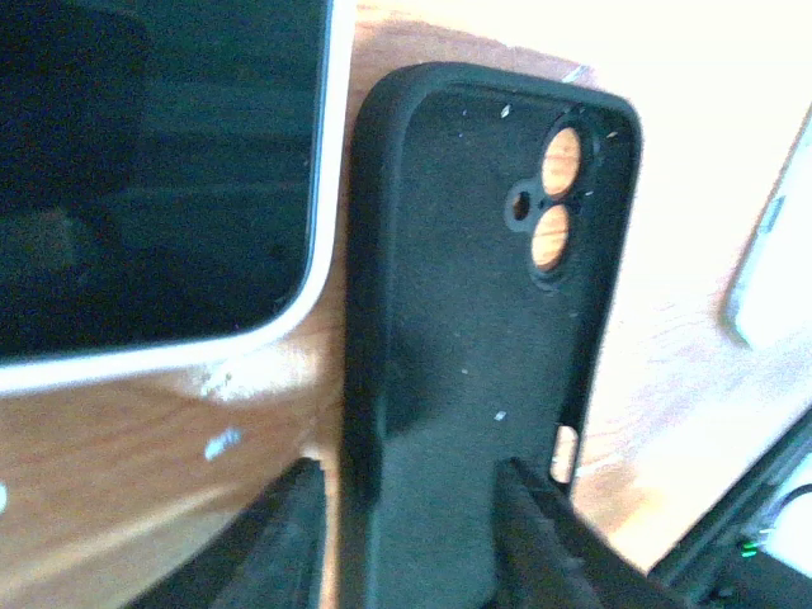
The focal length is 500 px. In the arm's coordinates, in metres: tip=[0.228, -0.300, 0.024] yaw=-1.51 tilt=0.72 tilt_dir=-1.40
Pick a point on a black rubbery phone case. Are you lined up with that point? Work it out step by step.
Black rubbery phone case: pixel (472, 345)
Going straight down, the gripper lands at: (387, 470)
Error right in the picture ≈ 0.027 m
Error up in the picture ≈ 0.018 m
Picture right, in the arm's axes = (cos(yaw), sin(yaw)) = (cos(-1.51), sin(-1.51)) = (0.061, -0.998)
Picture up, in the arm's axes = (-sin(yaw), cos(yaw)) = (0.998, 0.061)
Move = error right × picture right + error up × picture up = 0.027 × (0.061, -0.998) + 0.018 × (0.998, 0.061) = (0.020, -0.026) m
Target = tip + move = (0.228, -0.300) + (0.020, -0.026) = (0.248, -0.326) m
Distance to move = √(0.020² + (-0.026)²) = 0.033 m
Lined up (within 0.02 m)? 0.033 ≥ 0.02, so no
